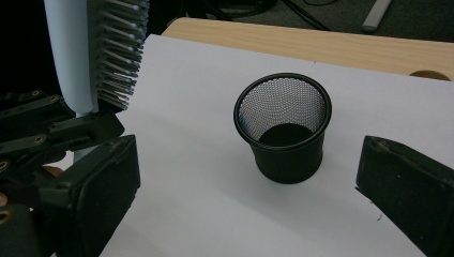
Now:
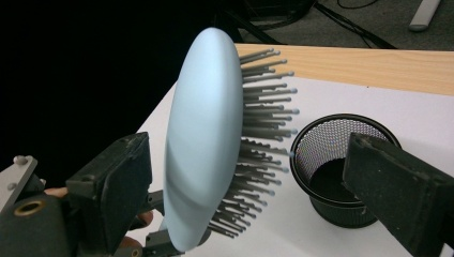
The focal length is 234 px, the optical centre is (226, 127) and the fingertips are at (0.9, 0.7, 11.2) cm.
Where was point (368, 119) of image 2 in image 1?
[311, 79]
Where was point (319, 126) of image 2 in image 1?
[264, 85]
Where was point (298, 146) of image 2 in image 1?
[242, 102]
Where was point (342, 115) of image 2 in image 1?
[287, 73]
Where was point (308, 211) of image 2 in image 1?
[252, 170]
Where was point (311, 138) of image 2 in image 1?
[256, 96]
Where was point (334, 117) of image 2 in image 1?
[279, 75]
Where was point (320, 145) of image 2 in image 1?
[266, 105]
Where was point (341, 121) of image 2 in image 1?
[285, 80]
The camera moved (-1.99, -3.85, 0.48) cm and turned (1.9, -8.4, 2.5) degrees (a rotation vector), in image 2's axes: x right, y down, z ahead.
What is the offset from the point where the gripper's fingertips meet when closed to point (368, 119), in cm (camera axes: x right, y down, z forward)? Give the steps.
Same point in image 1: (311, 79)
Lens distortion: small
Corrected for the turn = (311, 79) rotated by (-1.9, 8.4, -2.5) degrees = (349, 79)
Shift in y = 79 - 119 = -40 px
Pixels from centre = 79 - 127 = -48 px
Depth = (focal length × move down - pixels from centre × move ahead) / shift = (234 × (-3.85) - (-48) × 0.48) / (-40) = (-900.9 - (-23.04)) / (-40) = -877.86 / (-40) = 21.9 cm
Right of the camera ≈ 13.5 cm
Down from the camera ≈ -0.8 cm
From the fingertips = (right, down, depth) - fingertips = (13.5, -0.8, 21.9) - (0.9, 0.7, 11.2) = (12.6, -1.5, 10.7) cm
If I closed now, would that point be between the fingertips? no
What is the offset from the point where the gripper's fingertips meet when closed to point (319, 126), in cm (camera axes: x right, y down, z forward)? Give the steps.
Same point in image 1: (264, 85)
Lens distortion: small
Corrected for the turn = (264, 85) rotated by (-1.9, 8.4, -2.5) degrees = (298, 89)
Shift in y = 89 - 126 = -37 px
Pixels from centre = 89 - 127 = -38 px
Depth = (focal length × move down - pixels from centre × move ahead) / shift = (234 × (-3.85) - (-38) × 0.48) / (-37) = (-900.9 - (-18.24)) / (-37) = -882.66 / (-37) = 23.9 cm
Right of the camera = (x - centre x) × depth / focal length = (319 - 226) × 23.9 / 234 = 9.5 cm
Down from the camera = (y - centre y) × depth / focal length = (126 - 127) × 23.9 / 234 = -0.1 cm
From the fingertips = (right, down, depth) - fingertips = (9.5, -0.1, 23.9) - (0.9, 0.7, 11.2) = (8.6, -0.8, 12.7) cm
If I closed now, would that point be between the fingertips? no
